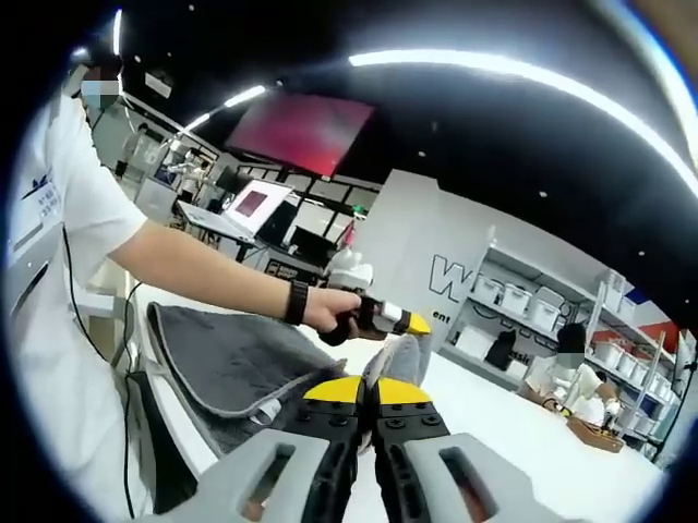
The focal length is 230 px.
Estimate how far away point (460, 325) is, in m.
2.61
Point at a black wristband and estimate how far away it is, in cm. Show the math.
Pixel: (299, 289)
Endpoints: (292, 324), (300, 282)
Apparent size = √((300 - 292)² + (324 - 282)²) = 43 px
True size ≈ 6.0 cm
Distance from the camera = focal length × true size / apparent size = 230 × 6.0 / 43 = 32.1 cm
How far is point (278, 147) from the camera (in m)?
0.73
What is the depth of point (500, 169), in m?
2.17
